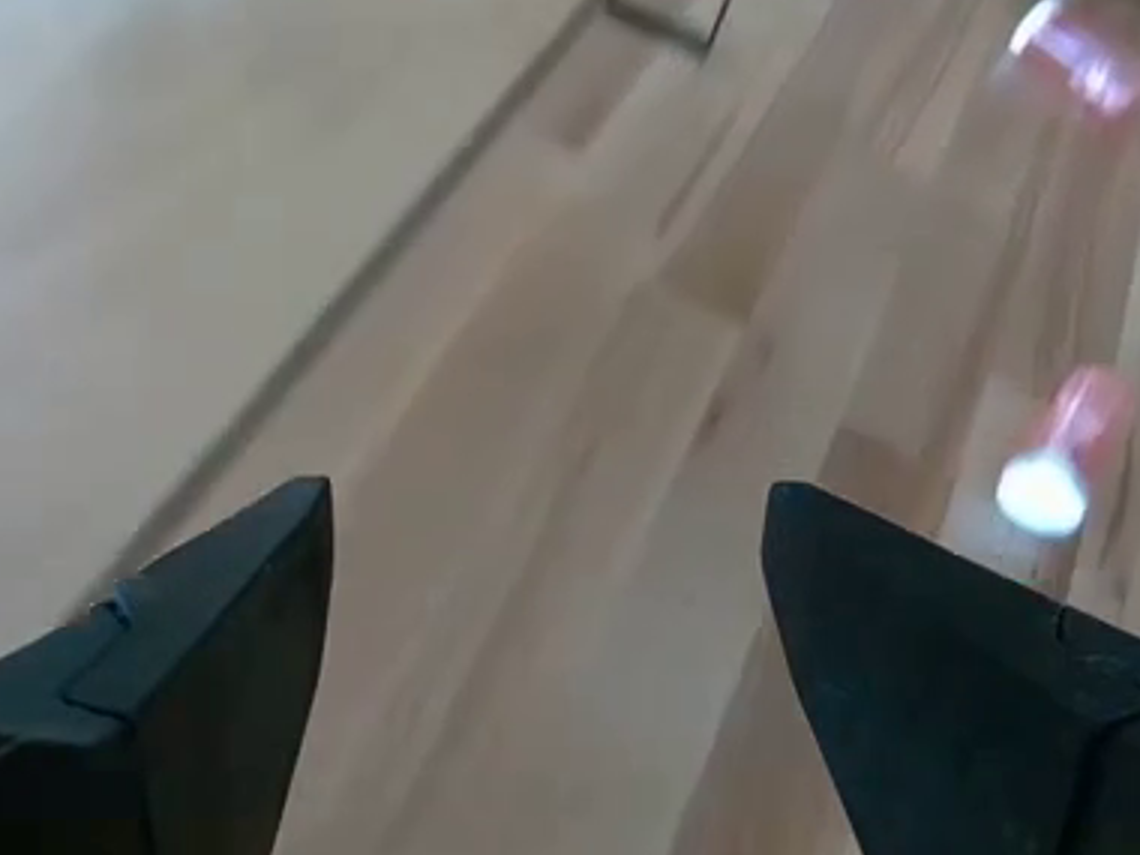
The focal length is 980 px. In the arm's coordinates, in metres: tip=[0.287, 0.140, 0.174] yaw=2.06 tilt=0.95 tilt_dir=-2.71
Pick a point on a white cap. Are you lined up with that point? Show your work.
White cap: at (1045, 490)
Where the gripper would land if lowered straight down: (461, 817)
Gap right in the picture ≈ 0.191 m
Gap up in the picture ≈ 0.099 m
Picture right, in the arm's axes = (cos(yaw), sin(yaw)) = (cos(2.06), sin(2.06)) = (-0.470, 0.883)
Picture up, in the arm's axes = (-sin(yaw), cos(yaw)) = (-0.883, -0.470)
Move = gap right · picture right + gap up · picture up = 0.191 · (-0.470, 0.883) + 0.099 · (-0.883, -0.470) = (-0.177, 0.122) m
Goal = tip + move = (0.287, 0.140) + (-0.177, 0.122) = (0.110, 0.262) m
Distance to move = √((-0.177)² + 0.122²) = 0.215 m
Lined up (within 0.02 m)? 0.215 ≥ 0.02, so no
